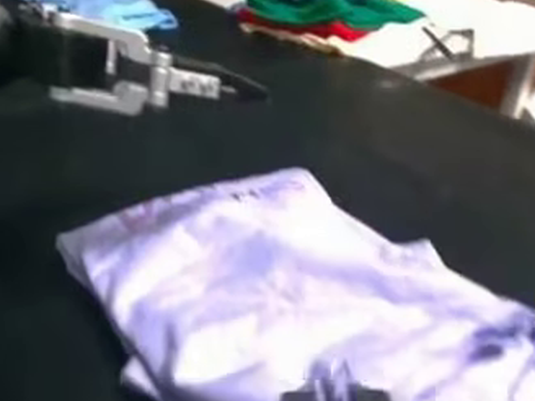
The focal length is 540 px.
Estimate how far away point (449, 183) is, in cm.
49.8
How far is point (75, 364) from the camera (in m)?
0.310
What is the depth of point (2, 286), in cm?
36.3
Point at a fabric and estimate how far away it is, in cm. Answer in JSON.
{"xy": [375, 12], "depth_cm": 90.1}
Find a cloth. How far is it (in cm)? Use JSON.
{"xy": [260, 297], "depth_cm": 30.9}
